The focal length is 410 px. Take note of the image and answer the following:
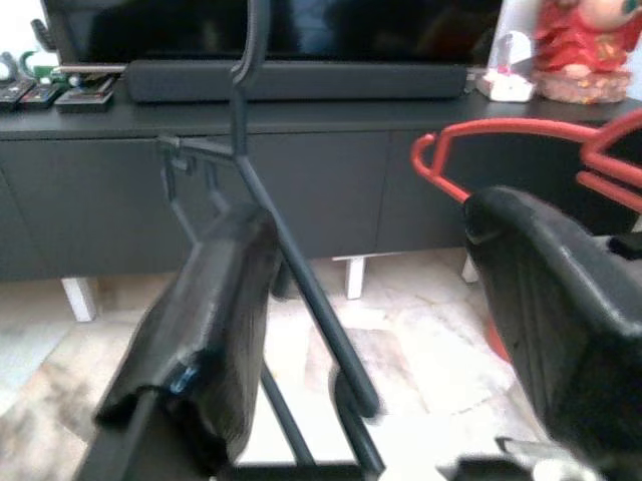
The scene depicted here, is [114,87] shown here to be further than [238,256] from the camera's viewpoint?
Yes

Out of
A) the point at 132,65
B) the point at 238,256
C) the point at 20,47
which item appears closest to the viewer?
the point at 238,256

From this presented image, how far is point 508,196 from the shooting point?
87mm

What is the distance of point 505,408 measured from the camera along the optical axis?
2.959 ft

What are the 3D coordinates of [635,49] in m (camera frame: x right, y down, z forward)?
(0.770, -0.451, 0.985)

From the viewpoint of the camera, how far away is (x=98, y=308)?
3.708ft

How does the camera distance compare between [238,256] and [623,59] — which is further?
[623,59]

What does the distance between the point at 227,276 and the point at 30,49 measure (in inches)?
47.31

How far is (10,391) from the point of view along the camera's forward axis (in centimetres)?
89.9

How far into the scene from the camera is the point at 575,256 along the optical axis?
0.07 m

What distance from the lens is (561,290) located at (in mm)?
64

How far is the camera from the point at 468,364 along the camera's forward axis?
1007mm

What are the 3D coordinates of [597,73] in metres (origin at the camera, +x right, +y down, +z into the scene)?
(0.667, -0.387, 0.966)

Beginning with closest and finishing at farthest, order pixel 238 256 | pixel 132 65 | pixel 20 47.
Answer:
pixel 238 256
pixel 132 65
pixel 20 47

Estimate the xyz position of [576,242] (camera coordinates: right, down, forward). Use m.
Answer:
(0.043, 0.001, 0.067)

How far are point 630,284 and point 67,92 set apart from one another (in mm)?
1012

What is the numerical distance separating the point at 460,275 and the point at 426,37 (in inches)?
28.97

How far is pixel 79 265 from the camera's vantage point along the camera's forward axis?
0.84 metres

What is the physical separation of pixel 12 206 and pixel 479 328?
1137mm

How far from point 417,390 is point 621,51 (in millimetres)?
933

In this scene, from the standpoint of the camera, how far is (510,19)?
0.98 m

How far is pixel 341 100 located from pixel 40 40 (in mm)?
699
